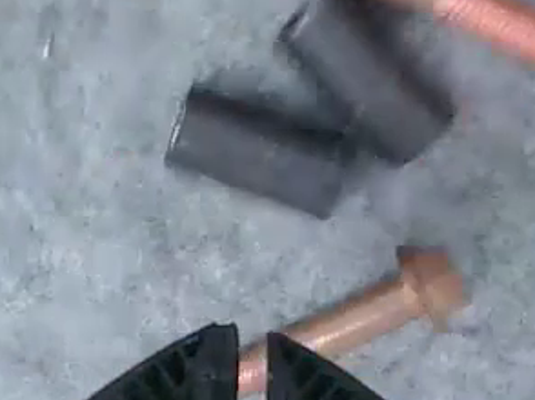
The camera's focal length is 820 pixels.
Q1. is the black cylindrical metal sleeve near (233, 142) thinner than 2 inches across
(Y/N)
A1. Y

